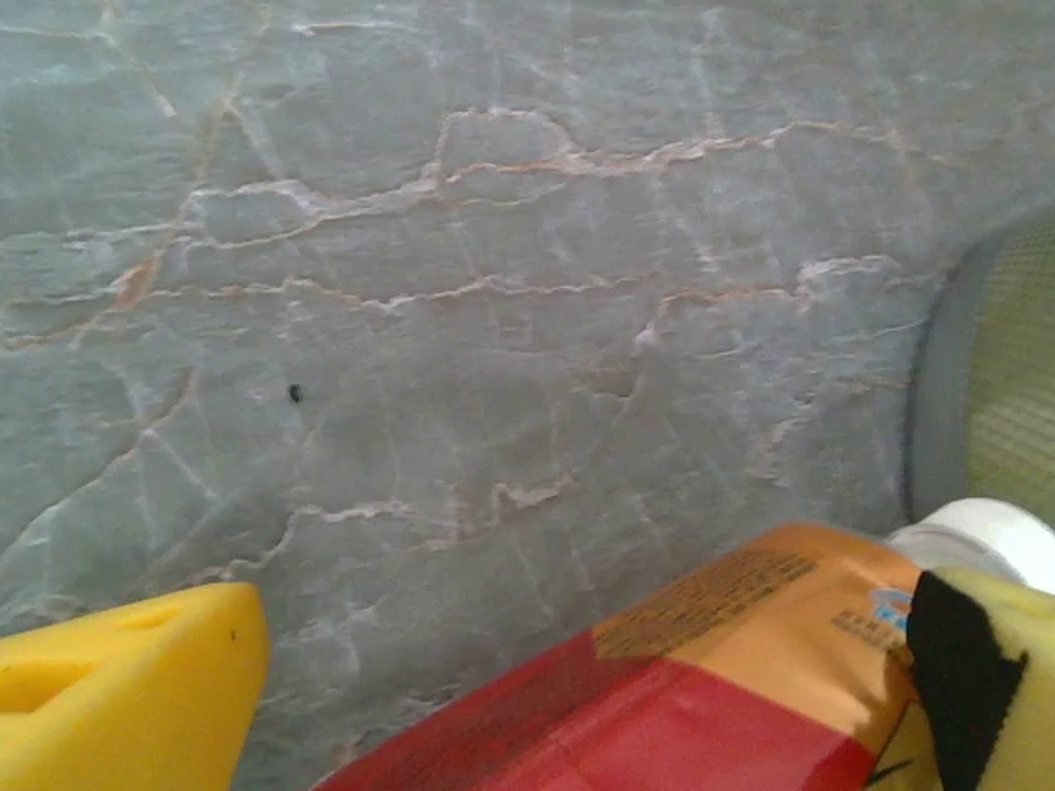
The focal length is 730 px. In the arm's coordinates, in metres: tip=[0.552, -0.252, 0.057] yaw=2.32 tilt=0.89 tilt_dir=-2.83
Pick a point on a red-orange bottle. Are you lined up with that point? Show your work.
Red-orange bottle: at (729, 682)
Where the gripper would land if lowered vertically: (479, 613)
Gap right in the image ≈ 0.011 m
Gap up in the image ≈ -0.006 m
Image right, in the arm's axes = (cos(yaw), sin(yaw)) = (cos(2.32), sin(2.32)) = (-0.681, 0.732)
Image up, in the arm's axes = (-sin(yaw), cos(yaw)) = (-0.732, -0.681)
Move = gap right × image right + gap up × image up = 0.011 × (-0.681, 0.732) + (-0.006) × (-0.732, -0.681) = (-0.003, 0.012) m
Goal = tip + move = (0.552, -0.252) + (-0.003, 0.012) = (0.549, -0.240) m
Distance to move = √((-0.003)² + 0.012²) = 0.012 m
Lined up (within 0.02 m)? 0.012 < 0.02, so yes
